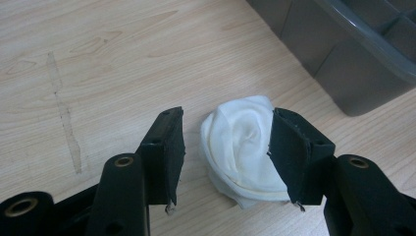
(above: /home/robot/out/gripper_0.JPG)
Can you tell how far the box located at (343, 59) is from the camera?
The estimated depth of the box located at (343, 59) from the camera is 17.3 centimeters.

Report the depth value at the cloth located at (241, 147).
Measured from the camera, the cloth located at (241, 147) is 16.7 centimeters away.

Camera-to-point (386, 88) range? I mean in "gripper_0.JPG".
The z-distance from the camera to point (386, 88) is 15.3 centimeters.

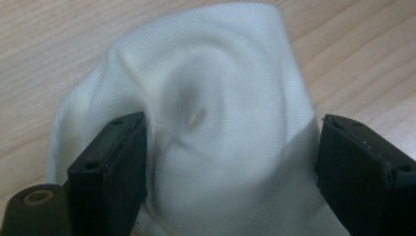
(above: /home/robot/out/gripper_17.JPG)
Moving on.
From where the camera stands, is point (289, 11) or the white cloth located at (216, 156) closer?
Of the two, point (289, 11) and the white cloth located at (216, 156), the one nearest the camera is the white cloth located at (216, 156).

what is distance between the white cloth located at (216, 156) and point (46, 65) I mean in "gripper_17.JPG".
Taking depth into account, the white cloth located at (216, 156) and point (46, 65) are 7.5 centimeters apart.

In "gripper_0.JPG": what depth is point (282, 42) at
Point (282, 42) is at a depth of 23.9 centimeters.

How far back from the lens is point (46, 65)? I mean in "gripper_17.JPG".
Relative to the camera, point (46, 65) sits at a depth of 11.7 centimeters.

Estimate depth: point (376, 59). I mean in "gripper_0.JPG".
The estimated depth of point (376, 59) from the camera is 14.7 centimeters.

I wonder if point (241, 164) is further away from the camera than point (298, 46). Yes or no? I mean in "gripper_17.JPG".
No.

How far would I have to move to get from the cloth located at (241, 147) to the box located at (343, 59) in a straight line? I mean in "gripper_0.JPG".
Going straight from the cloth located at (241, 147) to the box located at (343, 59) covers 11.1 centimeters.

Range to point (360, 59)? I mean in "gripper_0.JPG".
The camera is separated from point (360, 59) by 15.8 centimeters.

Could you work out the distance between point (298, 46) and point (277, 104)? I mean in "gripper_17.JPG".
The real-world distance between point (298, 46) and point (277, 104) is approximately 3.2 centimeters.

